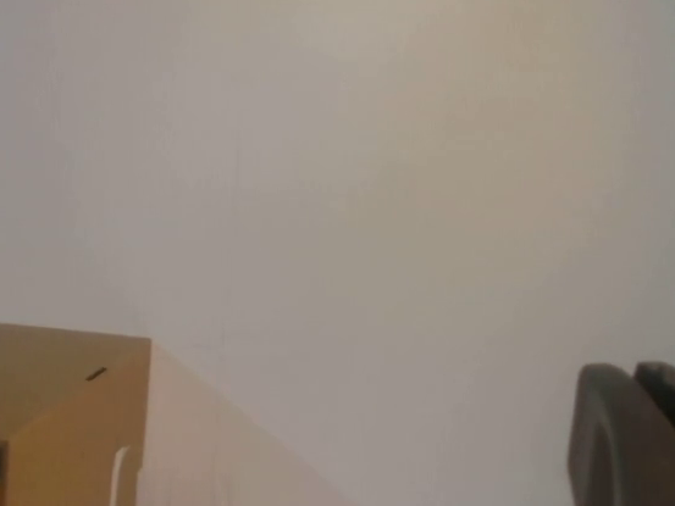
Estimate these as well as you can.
less depth (the point at column 258, row 289 vs the point at column 608, row 422): the point at column 608, row 422
less depth (the point at column 28, row 488 vs the point at column 524, row 313): the point at column 28, row 488
the point at column 320, row 140 camera depth: 75.6 cm
the point at column 139, row 438 z-depth: 74.0 cm
measured distance the point at column 320, row 140 to the point at column 258, row 289: 16.6 cm
